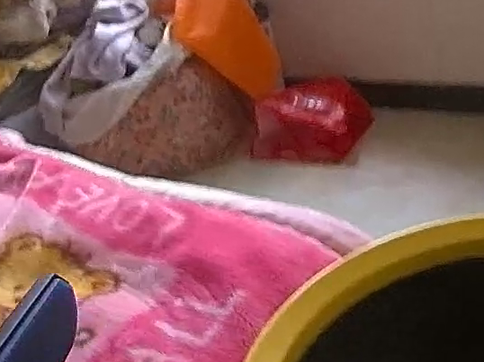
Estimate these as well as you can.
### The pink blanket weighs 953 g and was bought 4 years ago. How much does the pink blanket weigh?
The pink blanket weighs 953 g.

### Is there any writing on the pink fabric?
Yes, there are light-coloured letters on it.

### Before the grasp: does the red bag located at 312,114 fit within a 0.2 m grip aperture? Return a boolean.
False

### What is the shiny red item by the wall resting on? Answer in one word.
Floor

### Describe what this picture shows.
A pink blanket with a bear design lies in front of a pile of bags and cloth on a pale floor, with part of a yellow-rimmed round object in the lower right corner.

